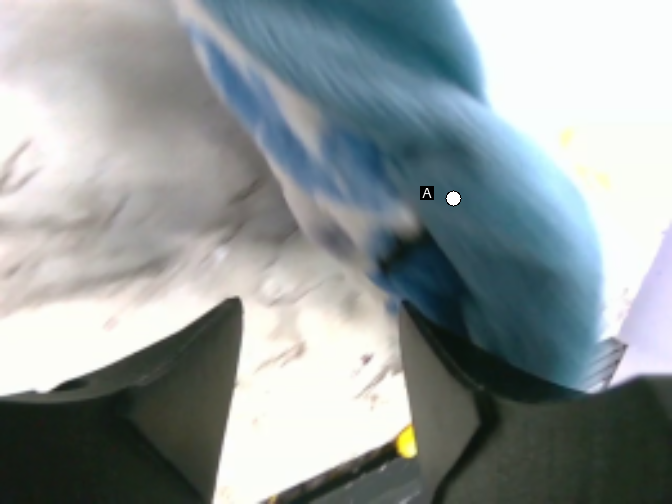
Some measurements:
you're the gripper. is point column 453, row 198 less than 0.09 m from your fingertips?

yes

